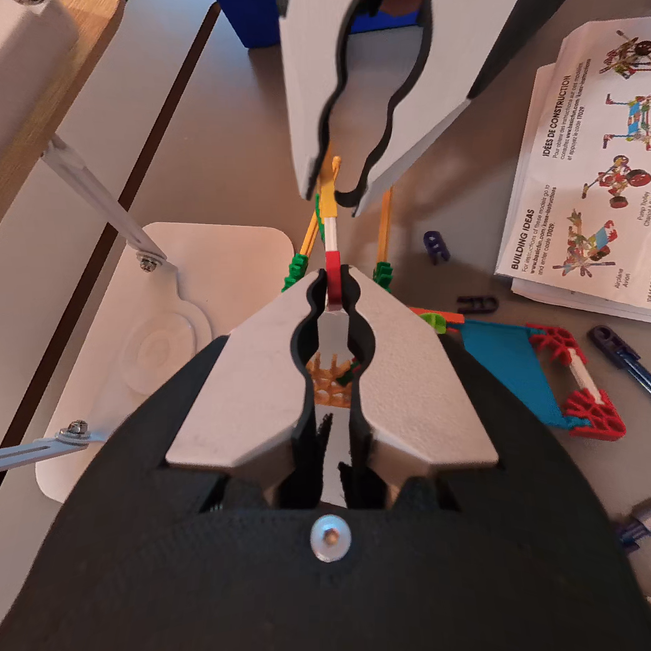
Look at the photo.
Prompt: Which of these is closer to the viewer: the surface at [382, 171] or the surface at [224, 370]?
Response: The surface at [224, 370]

Prompt: Which of these is closer to the viewer: the surface at [500, 108] or the surface at [564, 474]?
Response: The surface at [564, 474]

Prompt: Which of these is closer to the viewer: the surface at [102, 78] or the surface at [159, 191]?
Response: The surface at [159, 191]

Prompt: How far is the surface at [14, 621] from me, looking through this camera? Don't use digits.
Response: Forty-eight millimetres

Prompt: How far is it from the surface at [224, 370] over to the surface at [102, 78]? Don't use digits.
Response: Five hundred twenty-one millimetres

